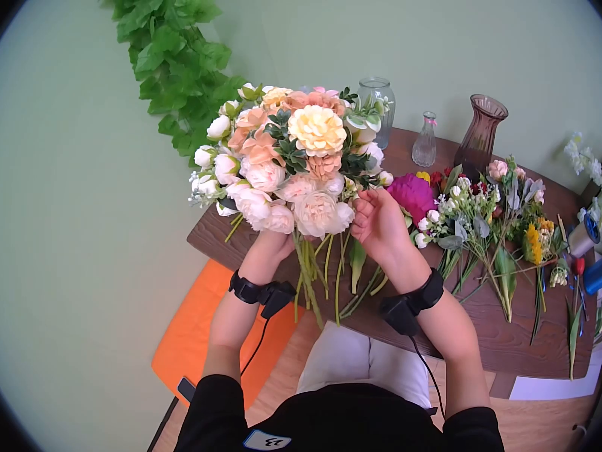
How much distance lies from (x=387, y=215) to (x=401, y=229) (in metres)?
0.025

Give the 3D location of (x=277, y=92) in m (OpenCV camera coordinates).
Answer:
(-0.028, -0.154, 0.234)

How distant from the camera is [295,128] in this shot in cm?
16.1

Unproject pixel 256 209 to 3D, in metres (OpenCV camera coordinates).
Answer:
(-0.038, -0.014, 0.197)

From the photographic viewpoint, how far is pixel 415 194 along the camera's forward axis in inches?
15.99

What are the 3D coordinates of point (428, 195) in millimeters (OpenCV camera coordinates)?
(252, -58, 406)

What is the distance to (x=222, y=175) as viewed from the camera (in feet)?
0.729

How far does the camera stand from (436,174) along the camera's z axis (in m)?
0.474

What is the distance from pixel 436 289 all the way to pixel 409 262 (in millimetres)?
55

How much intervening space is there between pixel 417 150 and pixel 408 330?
1.449 feet

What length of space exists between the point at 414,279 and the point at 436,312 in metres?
0.060

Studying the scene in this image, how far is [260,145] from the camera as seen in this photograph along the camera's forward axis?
18.5 cm

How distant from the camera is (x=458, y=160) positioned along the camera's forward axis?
0.480 m

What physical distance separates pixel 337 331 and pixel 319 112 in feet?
1.794

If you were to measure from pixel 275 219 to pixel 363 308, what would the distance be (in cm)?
26.9

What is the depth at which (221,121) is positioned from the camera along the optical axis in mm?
223

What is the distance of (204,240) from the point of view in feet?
1.867

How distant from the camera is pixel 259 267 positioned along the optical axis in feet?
1.024
